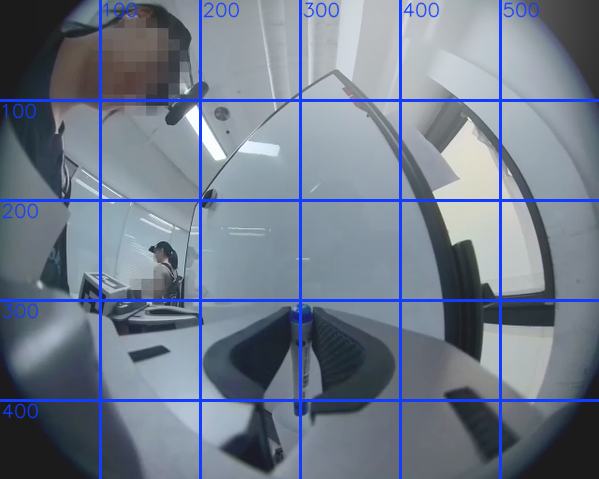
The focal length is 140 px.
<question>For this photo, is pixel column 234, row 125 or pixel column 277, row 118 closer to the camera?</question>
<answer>pixel column 277, row 118</answer>
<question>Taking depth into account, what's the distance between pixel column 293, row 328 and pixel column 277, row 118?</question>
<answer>585 mm</answer>
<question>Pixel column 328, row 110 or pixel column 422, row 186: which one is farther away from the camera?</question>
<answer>pixel column 328, row 110</answer>
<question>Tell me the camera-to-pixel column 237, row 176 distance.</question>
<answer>479 mm</answer>
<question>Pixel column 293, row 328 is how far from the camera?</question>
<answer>97 mm</answer>
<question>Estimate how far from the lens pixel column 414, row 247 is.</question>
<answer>130 mm</answer>
